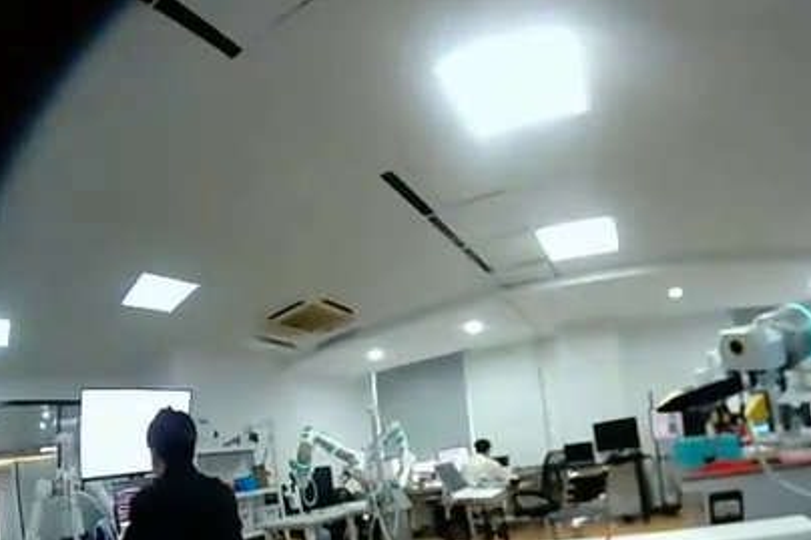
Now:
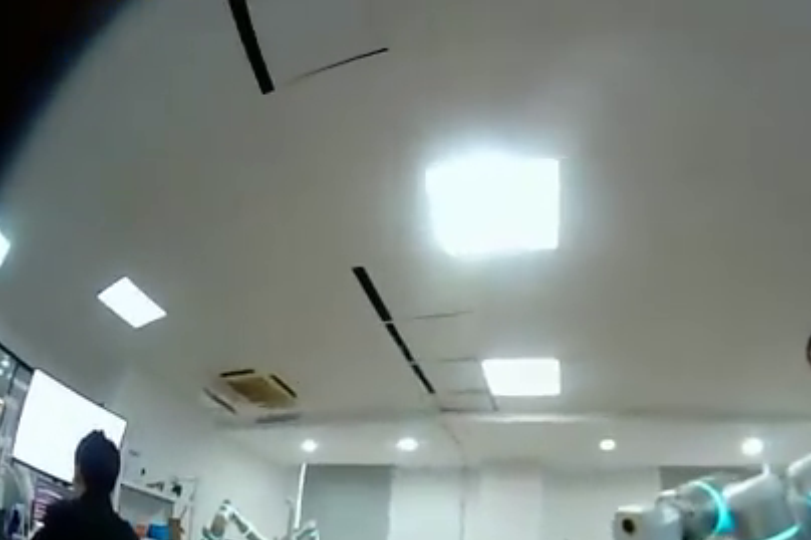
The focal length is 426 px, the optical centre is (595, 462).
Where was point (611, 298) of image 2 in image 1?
[655, 147]
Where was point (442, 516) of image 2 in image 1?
[521, 389]
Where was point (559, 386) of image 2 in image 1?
[617, 242]
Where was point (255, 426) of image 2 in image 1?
[318, 352]
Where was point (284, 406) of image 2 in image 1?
[342, 325]
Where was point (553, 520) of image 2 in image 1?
[633, 374]
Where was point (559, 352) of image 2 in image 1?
[610, 209]
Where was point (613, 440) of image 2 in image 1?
[680, 288]
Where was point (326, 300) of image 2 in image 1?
[361, 213]
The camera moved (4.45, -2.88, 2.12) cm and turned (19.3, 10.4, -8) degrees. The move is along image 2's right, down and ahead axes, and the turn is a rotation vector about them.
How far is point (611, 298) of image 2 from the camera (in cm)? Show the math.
In image 1: (655, 147)
Lens distortion: too large to triangulate
Depth by eye ≈ 250.7 cm
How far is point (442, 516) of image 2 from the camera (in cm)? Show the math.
In image 1: (521, 389)
Lens distortion: too large to triangulate
Depth by eye ≈ 509.9 cm
